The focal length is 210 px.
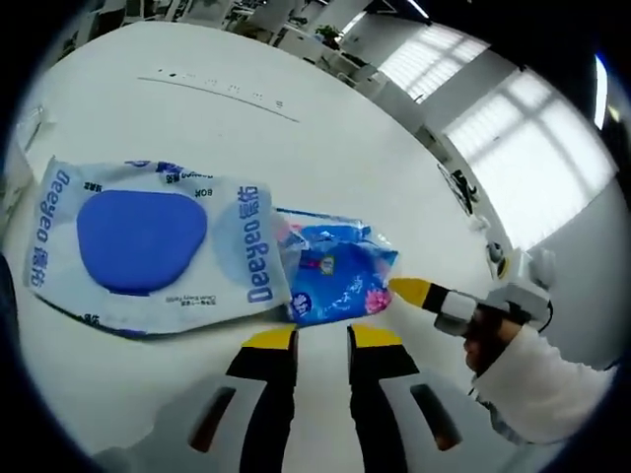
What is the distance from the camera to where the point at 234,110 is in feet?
0.754

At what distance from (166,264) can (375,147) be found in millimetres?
483

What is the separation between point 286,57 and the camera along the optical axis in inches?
20.53

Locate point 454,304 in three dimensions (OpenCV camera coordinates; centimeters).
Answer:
(12.0, 6.3, 15.6)

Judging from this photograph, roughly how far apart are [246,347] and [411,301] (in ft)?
0.533

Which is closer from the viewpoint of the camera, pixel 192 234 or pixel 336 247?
pixel 192 234

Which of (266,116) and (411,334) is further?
(266,116)

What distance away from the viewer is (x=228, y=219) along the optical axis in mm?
141

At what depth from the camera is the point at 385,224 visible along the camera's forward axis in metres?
0.306

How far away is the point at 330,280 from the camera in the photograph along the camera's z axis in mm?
184

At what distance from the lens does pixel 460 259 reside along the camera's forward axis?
496 millimetres

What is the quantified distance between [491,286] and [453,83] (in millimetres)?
2870

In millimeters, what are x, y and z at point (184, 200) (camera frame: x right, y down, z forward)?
(-101, -26, 127)

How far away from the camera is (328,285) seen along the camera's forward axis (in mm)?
180

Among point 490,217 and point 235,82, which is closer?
point 235,82

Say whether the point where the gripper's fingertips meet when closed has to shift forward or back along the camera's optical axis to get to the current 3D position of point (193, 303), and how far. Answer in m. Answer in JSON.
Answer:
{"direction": "back", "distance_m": 0.020}

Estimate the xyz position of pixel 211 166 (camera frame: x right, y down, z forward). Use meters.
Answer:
(-0.107, -0.067, 0.173)

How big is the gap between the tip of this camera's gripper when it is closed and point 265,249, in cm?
5.5

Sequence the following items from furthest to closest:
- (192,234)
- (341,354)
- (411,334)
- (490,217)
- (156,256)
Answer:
(490,217) → (411,334) → (341,354) → (192,234) → (156,256)

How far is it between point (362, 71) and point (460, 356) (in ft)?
10.652

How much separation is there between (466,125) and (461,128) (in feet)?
0.271

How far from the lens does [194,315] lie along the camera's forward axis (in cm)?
9.9

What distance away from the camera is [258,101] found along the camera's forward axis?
274 mm

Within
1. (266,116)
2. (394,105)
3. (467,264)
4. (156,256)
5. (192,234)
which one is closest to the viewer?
(156,256)

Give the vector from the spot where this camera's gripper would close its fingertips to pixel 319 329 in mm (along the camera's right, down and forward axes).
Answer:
(0, 28, 38)

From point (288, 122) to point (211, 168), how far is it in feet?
0.558

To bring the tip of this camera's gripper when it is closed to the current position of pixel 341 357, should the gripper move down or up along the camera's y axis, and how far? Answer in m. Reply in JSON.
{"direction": "down", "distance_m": 0.056}
